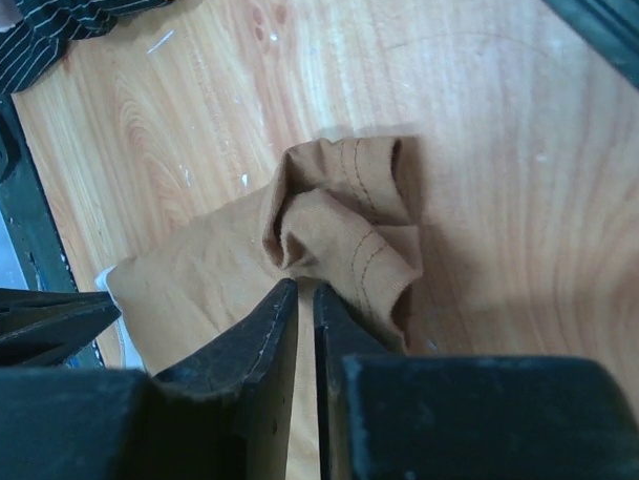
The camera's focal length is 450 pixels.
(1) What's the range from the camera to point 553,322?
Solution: approximately 104 mm
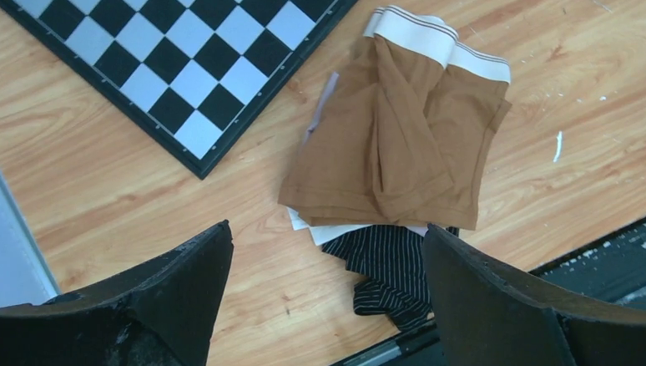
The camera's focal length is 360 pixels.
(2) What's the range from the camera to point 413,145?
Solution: approximately 340 mm
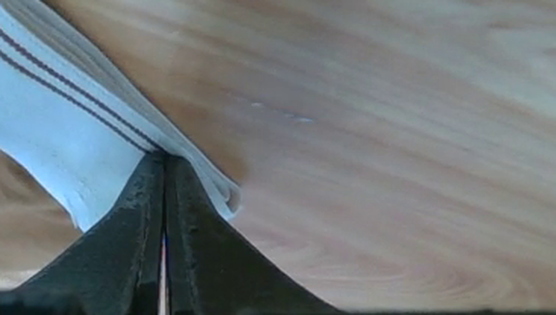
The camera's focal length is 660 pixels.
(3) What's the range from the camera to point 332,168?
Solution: approximately 153 mm
